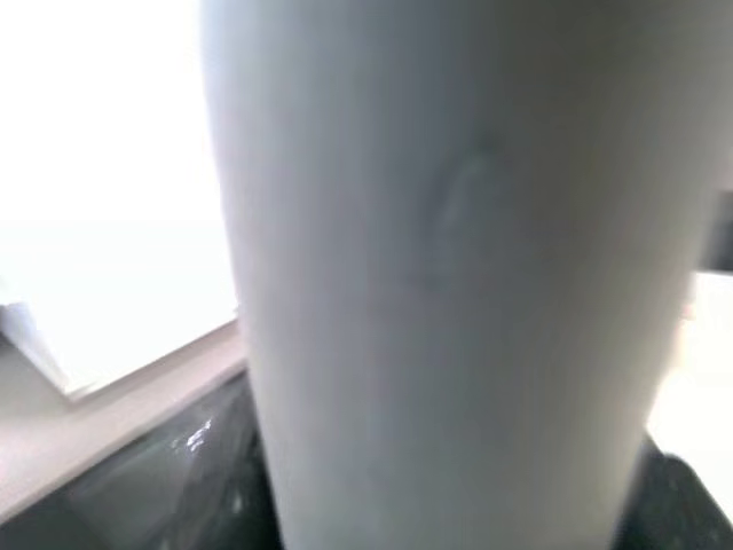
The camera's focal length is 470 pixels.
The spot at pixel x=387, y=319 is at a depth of 5.7 cm.
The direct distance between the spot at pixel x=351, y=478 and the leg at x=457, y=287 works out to 3.5 cm.
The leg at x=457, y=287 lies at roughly 5.2 cm from the camera.
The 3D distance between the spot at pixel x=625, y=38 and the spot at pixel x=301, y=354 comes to 5.2 cm.
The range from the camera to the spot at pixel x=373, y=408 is 6.2 cm.
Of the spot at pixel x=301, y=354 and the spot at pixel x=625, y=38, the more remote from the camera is the spot at pixel x=301, y=354.
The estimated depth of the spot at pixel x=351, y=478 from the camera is 6.8 cm.
